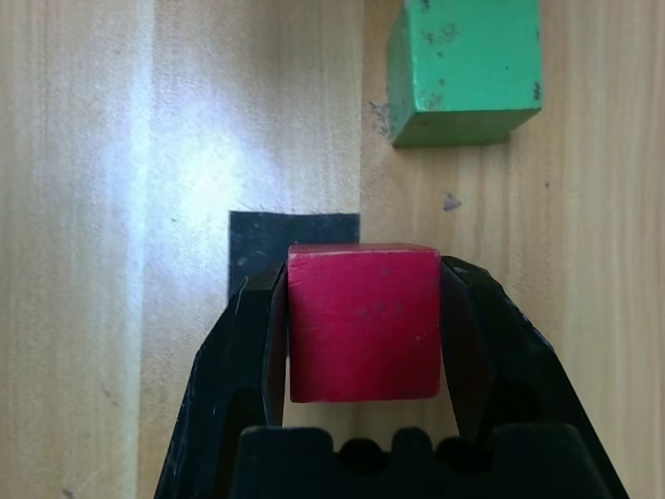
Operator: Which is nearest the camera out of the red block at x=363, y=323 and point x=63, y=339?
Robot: red block at x=363, y=323
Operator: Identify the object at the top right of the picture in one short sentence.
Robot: It is a green block with some worn paint.
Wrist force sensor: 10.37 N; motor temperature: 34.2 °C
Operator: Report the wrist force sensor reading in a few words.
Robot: 10.37 N
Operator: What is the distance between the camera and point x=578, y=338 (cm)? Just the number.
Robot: 16.7
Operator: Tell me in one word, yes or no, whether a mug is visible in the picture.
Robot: No
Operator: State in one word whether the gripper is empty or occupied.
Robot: Occupied
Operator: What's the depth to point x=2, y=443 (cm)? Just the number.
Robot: 15.0
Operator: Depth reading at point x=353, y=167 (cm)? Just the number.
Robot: 16.7
